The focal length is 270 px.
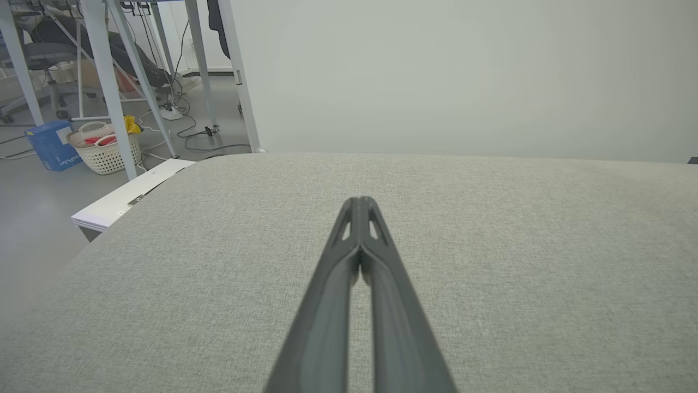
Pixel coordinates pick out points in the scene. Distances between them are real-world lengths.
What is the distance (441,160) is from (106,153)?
1.445 meters

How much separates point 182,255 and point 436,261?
0.263m

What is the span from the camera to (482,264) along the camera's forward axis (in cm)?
25.5

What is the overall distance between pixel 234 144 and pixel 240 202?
1209 millimetres

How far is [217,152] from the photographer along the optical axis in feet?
4.506

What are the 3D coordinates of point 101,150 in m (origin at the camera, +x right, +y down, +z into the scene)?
(-1.112, -0.158, 1.149)

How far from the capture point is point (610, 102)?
573mm

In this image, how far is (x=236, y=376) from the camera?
0.187 meters

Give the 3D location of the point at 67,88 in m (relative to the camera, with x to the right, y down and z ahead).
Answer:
(-2.364, -0.816, 2.098)

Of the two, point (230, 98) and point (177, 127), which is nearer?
point (177, 127)

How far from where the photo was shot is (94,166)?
120.0 centimetres

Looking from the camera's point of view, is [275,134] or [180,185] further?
[275,134]

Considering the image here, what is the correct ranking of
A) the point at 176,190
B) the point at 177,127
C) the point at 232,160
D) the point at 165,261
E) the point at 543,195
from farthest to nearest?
the point at 177,127
the point at 232,160
the point at 176,190
the point at 543,195
the point at 165,261

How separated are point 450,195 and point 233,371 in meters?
0.295

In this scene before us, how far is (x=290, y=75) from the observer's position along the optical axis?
0.649 metres

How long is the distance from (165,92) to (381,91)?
232.4cm

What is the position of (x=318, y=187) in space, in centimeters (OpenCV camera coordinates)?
(-4.4, 0.1, 37.4)

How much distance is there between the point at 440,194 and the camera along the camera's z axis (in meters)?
0.350

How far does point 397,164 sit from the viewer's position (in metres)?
0.436

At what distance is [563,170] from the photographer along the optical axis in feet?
1.371

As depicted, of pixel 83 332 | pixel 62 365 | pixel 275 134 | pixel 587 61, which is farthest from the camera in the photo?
pixel 275 134

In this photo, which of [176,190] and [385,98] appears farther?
[385,98]

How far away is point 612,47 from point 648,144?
0.275 m
